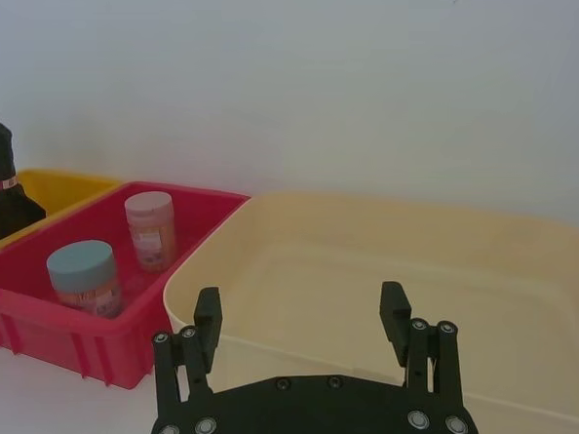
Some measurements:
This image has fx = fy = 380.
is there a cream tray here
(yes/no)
yes

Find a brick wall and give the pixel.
I don't see the brick wall anywhere in the frame.

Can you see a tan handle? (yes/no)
no

